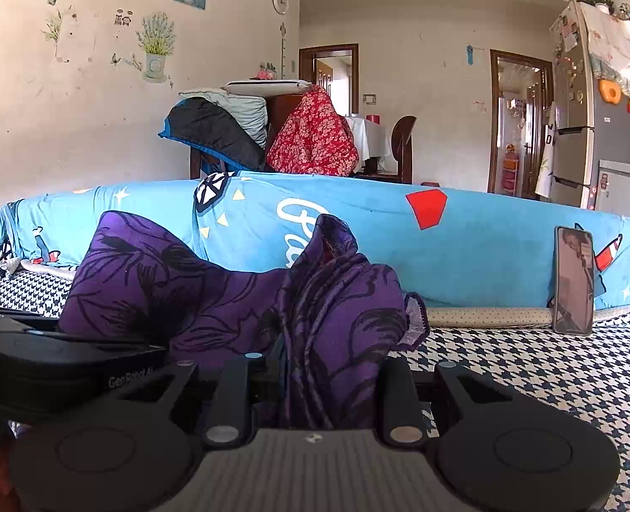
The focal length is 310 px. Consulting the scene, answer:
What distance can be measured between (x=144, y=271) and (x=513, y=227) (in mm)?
462

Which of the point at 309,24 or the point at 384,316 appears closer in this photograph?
the point at 384,316

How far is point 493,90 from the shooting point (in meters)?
2.997

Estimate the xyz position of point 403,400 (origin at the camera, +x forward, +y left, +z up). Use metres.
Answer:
(0.067, -0.021, -0.035)

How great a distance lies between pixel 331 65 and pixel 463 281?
14.435 feet

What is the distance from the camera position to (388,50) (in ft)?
10.831

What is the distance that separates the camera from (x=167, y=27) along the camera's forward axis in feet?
4.418

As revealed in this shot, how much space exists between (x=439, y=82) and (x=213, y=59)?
2.765 metres

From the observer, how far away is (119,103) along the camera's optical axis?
1.241m

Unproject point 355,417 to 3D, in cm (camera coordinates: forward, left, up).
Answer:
(7.8, -1.1, -4.5)

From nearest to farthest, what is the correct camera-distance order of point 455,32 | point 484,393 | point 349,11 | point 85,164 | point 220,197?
point 484,393
point 220,197
point 85,164
point 455,32
point 349,11

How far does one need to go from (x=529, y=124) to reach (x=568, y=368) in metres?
4.708

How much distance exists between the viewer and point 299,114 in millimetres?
1316

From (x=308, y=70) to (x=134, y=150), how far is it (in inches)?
127.55

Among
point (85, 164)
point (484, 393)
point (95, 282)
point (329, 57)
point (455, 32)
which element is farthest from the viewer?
point (329, 57)

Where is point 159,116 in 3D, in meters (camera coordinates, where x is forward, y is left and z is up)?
(1.516, 0.892, 0.811)

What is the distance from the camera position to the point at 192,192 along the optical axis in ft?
1.577

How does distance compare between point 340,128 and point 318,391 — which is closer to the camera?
point 318,391

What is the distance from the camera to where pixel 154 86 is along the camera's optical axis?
1.417m

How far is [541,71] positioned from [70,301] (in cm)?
462.9

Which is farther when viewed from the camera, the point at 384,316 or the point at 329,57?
the point at 329,57

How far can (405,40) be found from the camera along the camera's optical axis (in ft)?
10.371

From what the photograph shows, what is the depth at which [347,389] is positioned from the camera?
0.084 meters
